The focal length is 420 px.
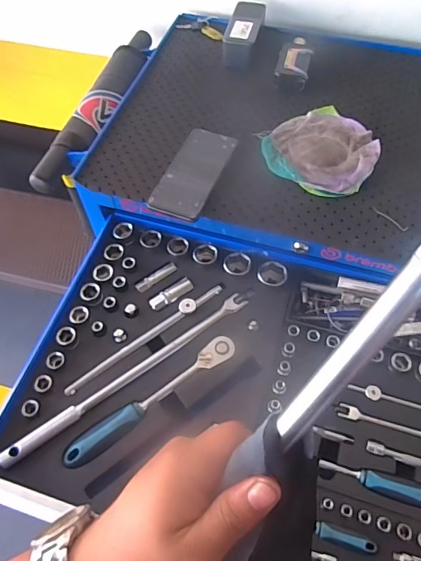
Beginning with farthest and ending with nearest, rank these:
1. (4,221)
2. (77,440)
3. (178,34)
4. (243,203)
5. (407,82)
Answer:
1. (4,221)
2. (178,34)
3. (407,82)
4. (243,203)
5. (77,440)

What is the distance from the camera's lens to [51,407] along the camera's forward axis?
0.516 meters

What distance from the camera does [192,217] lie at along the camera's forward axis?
55.4cm

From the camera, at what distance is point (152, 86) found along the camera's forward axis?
2.317 ft

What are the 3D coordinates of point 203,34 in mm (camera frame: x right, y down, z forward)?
(-13, -452, 774)

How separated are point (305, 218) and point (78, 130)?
406mm

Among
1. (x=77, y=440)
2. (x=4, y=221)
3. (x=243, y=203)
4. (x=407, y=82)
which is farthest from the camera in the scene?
(x=4, y=221)

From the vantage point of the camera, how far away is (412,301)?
0.189 meters

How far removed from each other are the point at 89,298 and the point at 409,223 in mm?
439

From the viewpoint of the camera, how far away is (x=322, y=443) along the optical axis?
19.52 inches

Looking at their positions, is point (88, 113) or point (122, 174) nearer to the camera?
point (122, 174)

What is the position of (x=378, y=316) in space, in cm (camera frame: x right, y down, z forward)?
(7.8, 1.7, 19.7)

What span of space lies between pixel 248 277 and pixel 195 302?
0.087 m

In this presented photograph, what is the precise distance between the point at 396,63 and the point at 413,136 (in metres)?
0.173

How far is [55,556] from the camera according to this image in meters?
0.248

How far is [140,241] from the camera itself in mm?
631

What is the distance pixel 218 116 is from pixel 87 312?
361mm

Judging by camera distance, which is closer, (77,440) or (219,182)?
(77,440)

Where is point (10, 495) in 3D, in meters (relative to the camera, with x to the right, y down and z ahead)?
(-0.207, 0.223, 0.437)

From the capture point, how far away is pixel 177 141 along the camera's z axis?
0.641m

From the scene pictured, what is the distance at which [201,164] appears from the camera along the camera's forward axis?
603 mm

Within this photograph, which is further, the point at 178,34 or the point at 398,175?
the point at 178,34

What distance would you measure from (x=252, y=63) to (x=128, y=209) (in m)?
0.327
